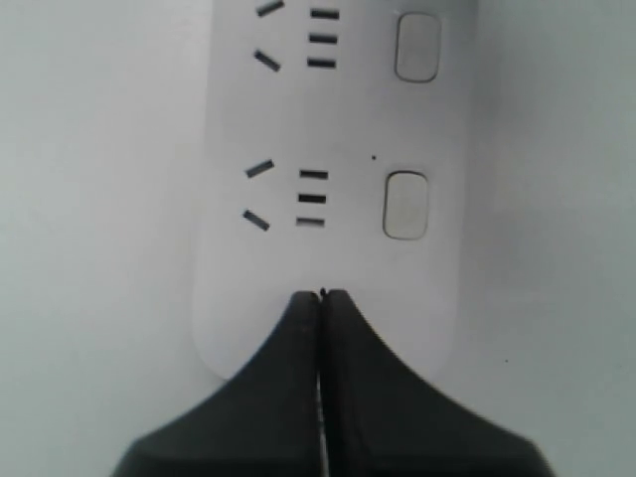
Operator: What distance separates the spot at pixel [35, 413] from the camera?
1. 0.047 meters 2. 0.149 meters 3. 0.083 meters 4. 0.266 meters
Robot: 2. 0.149 meters
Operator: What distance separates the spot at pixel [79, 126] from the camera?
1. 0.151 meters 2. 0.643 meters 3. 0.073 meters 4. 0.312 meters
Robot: 1. 0.151 meters
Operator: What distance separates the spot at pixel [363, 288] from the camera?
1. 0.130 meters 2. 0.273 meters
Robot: 1. 0.130 meters
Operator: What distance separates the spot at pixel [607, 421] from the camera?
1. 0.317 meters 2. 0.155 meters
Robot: 2. 0.155 meters
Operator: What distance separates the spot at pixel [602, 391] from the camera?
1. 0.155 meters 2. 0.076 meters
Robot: 1. 0.155 meters
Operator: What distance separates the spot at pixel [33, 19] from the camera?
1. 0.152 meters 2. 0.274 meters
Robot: 1. 0.152 meters
